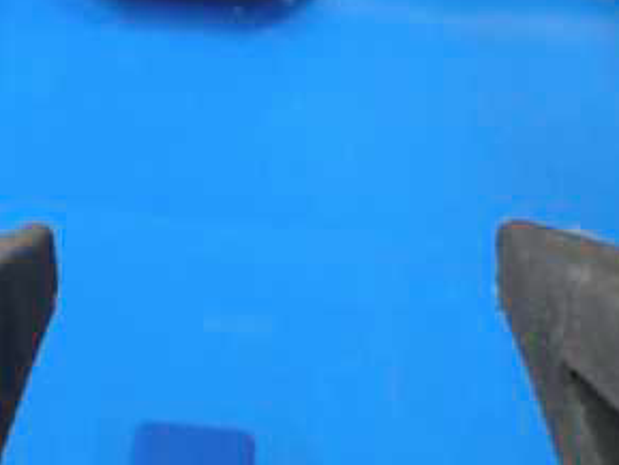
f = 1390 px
(1) how far away is the spot at x=215, y=380 from the camera in this shot
a. 27.1 cm
b. 7.0 cm
c. 13.8 cm
d. 53.5 cm
Solution: d
(2) how far away is the spot at x=384, y=50 from the camera in this shot
a. 334.2 cm
b. 72.8 cm
c. 716.0 cm
d. 156.0 cm
Solution: b
(3) how far away is the spot at x=418, y=232 from the camera in this shot
a. 274.2 cm
b. 62.1 cm
c. 130.5 cm
Solution: b
(4) how far away is the spot at x=151, y=288 from the camera in this shot
a. 30.3 cm
b. 57.1 cm
c. 107.5 cm
Solution: b
(5) how far away is the spot at x=438, y=181 from the camera in this shot
a. 130.9 cm
b. 65.1 cm
c. 263.0 cm
d. 32.4 cm
Solution: b
(6) how far away is the spot at x=495, y=24 from the camera in this shot
a. 75.9 cm
b. 247.7 cm
c. 42.0 cm
d. 137.1 cm
Solution: a
